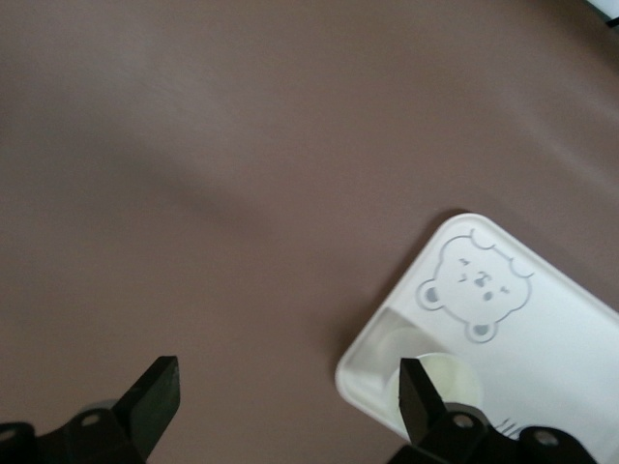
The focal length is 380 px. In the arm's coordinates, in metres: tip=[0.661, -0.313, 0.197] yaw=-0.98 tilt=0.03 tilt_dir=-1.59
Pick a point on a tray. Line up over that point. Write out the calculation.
Tray: at (542, 329)
Where the gripper would land: (296, 278)
Gap right in the picture ≈ 0.243 m
Gap up in the picture ≈ -0.058 m
Picture right, in the arm's axes = (cos(yaw), sin(yaw)) = (cos(-0.98), sin(-0.98)) = (0.557, -0.830)
Picture up, in the arm's axes = (-sin(yaw), cos(yaw)) = (0.830, 0.557)
Move = gap right · picture right + gap up · picture up = 0.243 · (0.557, -0.830) + (-0.058) · (0.830, 0.557) = (0.087, -0.234) m
New position = tip + move = (0.661, -0.313) + (0.087, -0.234) = (0.748, -0.547) m
Length of the move = √(0.087² + (-0.234)²) = 0.250 m
Lined up to begin with (within 0.02 m)? 0.250 ≥ 0.02, so no
